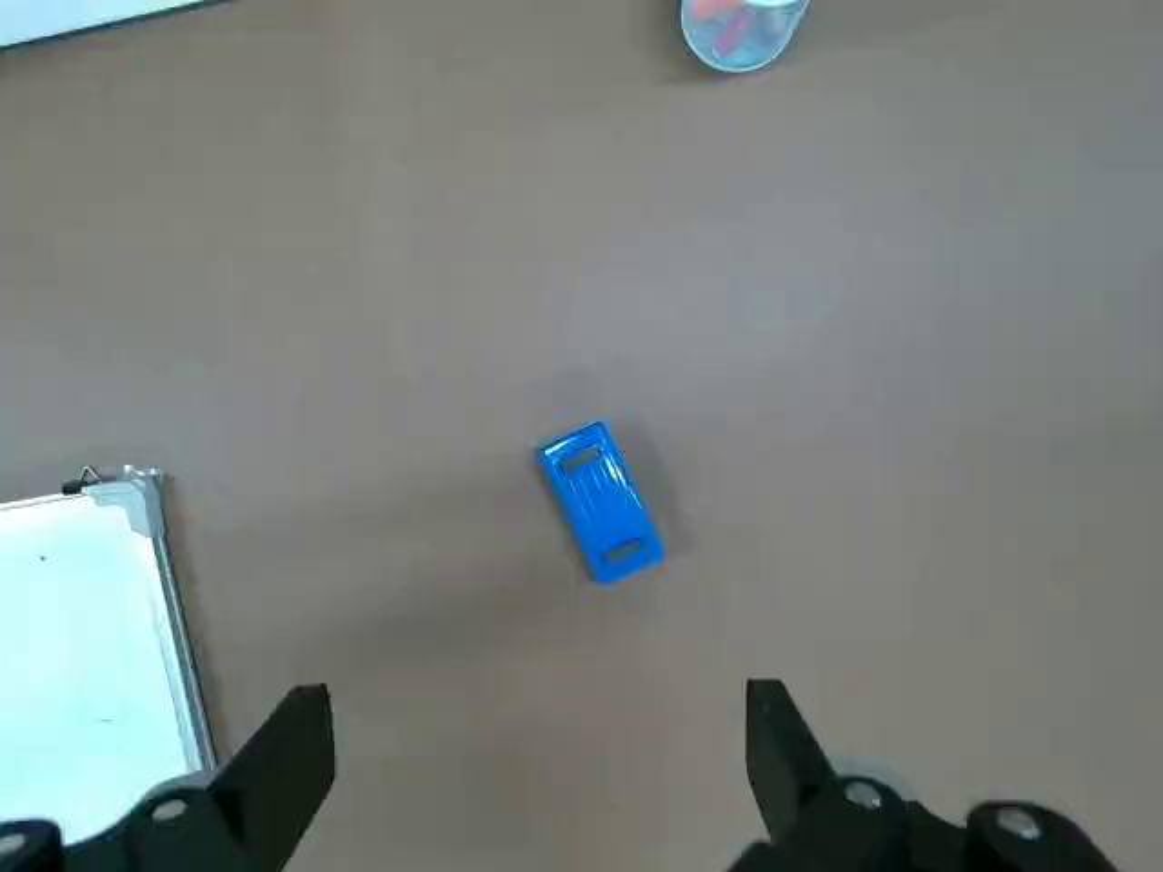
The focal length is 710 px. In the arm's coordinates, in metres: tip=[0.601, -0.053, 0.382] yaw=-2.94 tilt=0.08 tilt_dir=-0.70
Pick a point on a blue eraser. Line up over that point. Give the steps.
Blue eraser: pixel (584, 464)
Where the gripper would land: (596, 490)
Error right in the picture ≈ -0.009 m
Error up in the picture ≈ 0.018 m
Picture right, in the arm's axes = (cos(yaw), sin(yaw)) = (cos(-2.94), sin(-2.94)) = (-0.980, -0.200)
Picture up, in the arm's axes = (-sin(yaw), cos(yaw)) = (0.200, -0.980)
Move = error right * picture right + error up * picture up = -0.009 * (-0.980, -0.200) + 0.018 * (0.200, -0.980) = (0.012, -0.016) m
Goal = tip + move = (0.601, -0.053) + (0.012, -0.016) = (0.613, -0.069) m
Length of the move = sqrt(0.012^2 + (-0.016)^2) = 0.02000 m
Already lined up (within 0.02 m)? 0.02000 >= 0.02, so no
